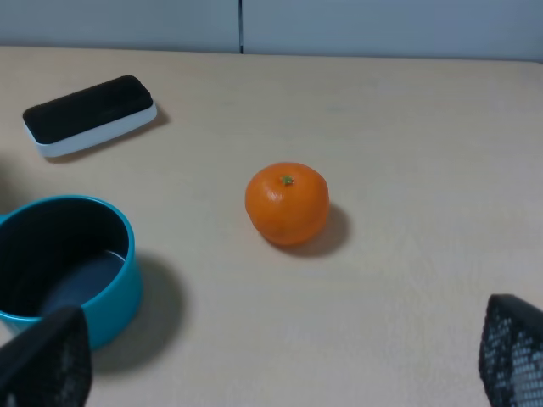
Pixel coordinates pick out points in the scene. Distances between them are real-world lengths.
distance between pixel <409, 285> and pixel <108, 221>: 9.3 in.
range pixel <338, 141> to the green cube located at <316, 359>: Not in view.
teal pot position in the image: <64, 271>
